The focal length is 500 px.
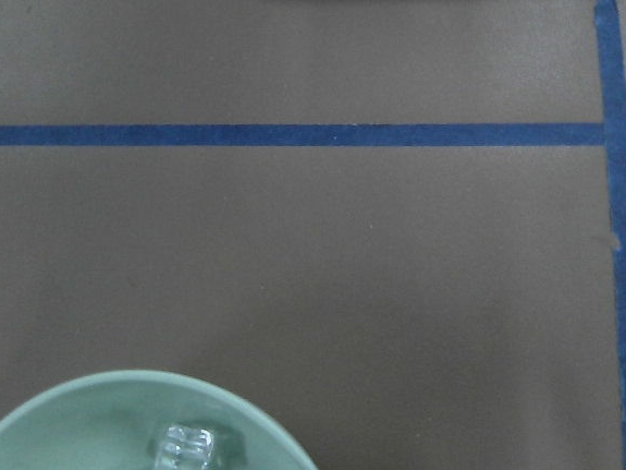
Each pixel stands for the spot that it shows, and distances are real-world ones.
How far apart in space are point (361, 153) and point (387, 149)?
0.011 metres

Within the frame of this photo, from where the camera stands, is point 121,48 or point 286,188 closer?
point 286,188

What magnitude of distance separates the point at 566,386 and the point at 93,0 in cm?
26.8

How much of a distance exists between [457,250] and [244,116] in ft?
0.353

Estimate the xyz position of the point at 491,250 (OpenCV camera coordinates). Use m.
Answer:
(0.071, 0.006, 0.201)

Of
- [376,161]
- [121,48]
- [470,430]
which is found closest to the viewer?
[470,430]

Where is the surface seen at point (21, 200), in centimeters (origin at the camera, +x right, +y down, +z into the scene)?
(-13.3, -1.6, 22.6)

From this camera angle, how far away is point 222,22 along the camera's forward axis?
23.1 centimetres

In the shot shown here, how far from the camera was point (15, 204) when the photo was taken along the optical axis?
0.742ft

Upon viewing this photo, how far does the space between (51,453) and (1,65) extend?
0.181 m

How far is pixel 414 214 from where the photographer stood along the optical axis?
0.677 feet

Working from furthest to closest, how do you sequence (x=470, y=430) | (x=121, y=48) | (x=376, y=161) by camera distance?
(x=121, y=48), (x=376, y=161), (x=470, y=430)

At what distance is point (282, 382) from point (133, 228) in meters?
0.092

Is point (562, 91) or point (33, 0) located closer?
point (562, 91)

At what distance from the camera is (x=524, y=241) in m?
0.200

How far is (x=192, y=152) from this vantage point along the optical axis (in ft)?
0.726

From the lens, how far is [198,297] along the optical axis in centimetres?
21.0

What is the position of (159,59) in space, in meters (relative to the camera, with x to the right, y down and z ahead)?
(-0.071, -0.081, 0.231)

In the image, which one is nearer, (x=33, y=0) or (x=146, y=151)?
(x=146, y=151)

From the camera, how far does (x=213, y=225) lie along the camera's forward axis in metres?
0.215

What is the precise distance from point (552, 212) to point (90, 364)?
19.9 cm

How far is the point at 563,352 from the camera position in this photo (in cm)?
19.2

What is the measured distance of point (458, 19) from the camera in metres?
0.219
